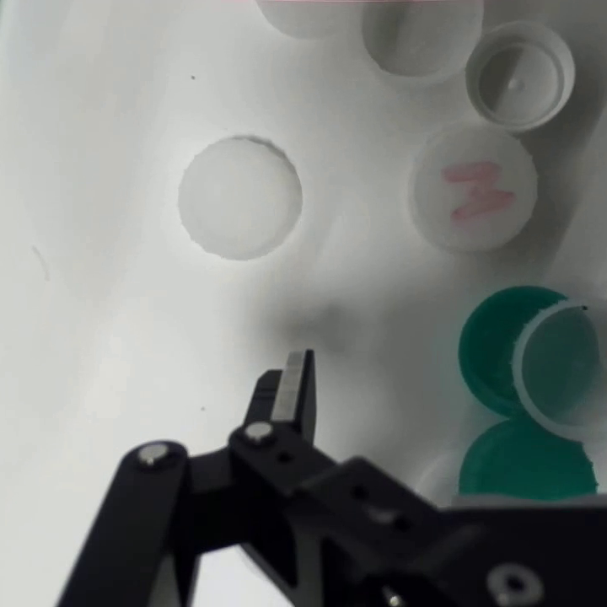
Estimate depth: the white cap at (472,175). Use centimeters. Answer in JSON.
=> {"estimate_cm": 17.6}
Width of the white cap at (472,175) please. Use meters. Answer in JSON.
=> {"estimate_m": 0.039}
